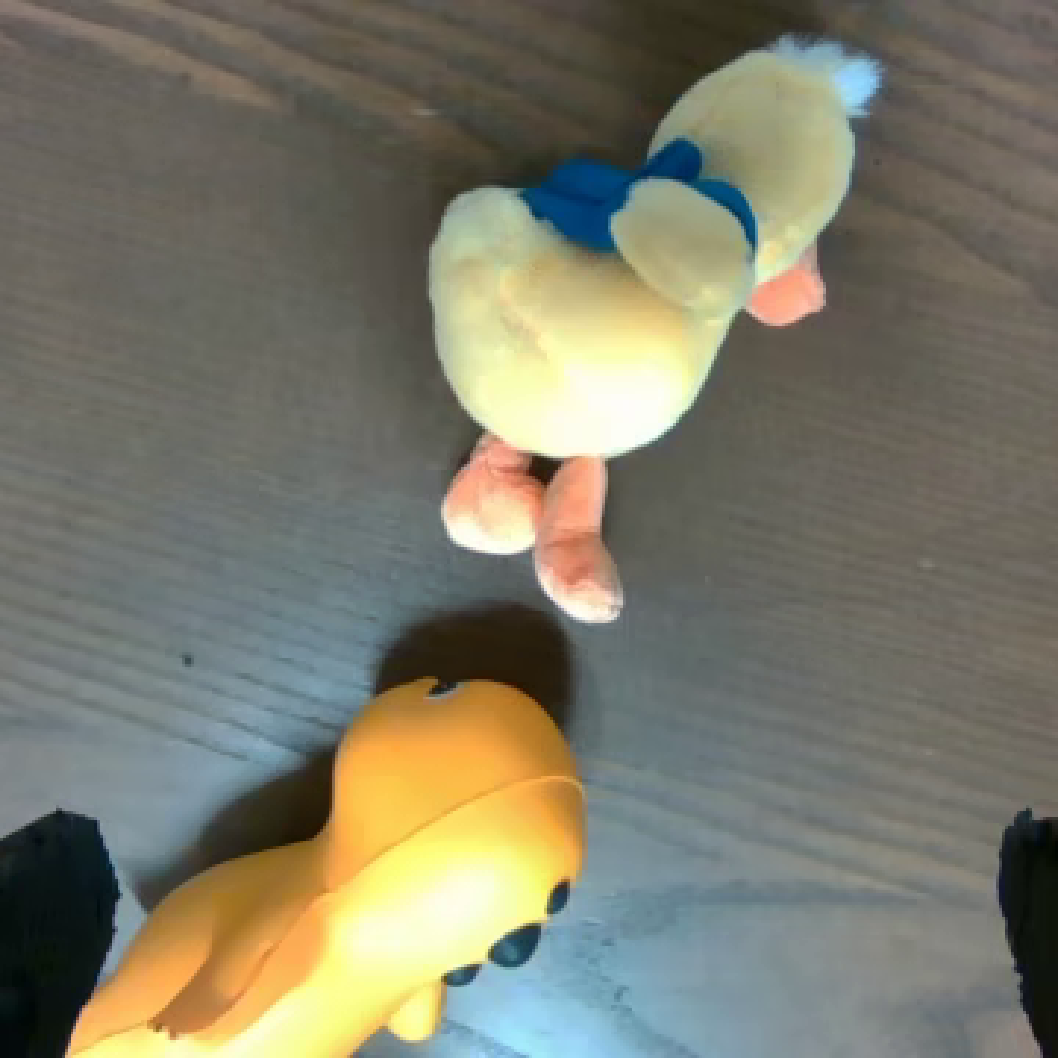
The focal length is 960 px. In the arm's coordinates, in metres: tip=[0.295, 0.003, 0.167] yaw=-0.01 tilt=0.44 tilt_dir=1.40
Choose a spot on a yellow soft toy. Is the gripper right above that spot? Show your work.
Yellow soft toy: pixel (603, 265)
Spot straight below the gripper: (496, 637)
Gap right in the image ≈ 0.020 m
Gap up in the image ≈ 0.089 m
Image right, in the arm's axes = (cos(yaw), sin(yaw)) = (cos(-0.01), sin(-0.01)) = (1.000, -0.010)
Image up, in the arm's axes = (-sin(yaw), cos(yaw)) = (0.010, 1.000)
Move = gap right × image right + gap up × image up = 0.020 × (1.000, -0.010) + 0.089 × (0.010, 1.000) = (0.021, 0.089) m
Goal = tip + move = (0.295, 0.003) + (0.021, 0.089) = (0.316, 0.092) m
Length of the move = √(0.021² + 0.089²) = 0.091 m
Lined up (within 0.02 m)? 0.091 ≥ 0.02, so no
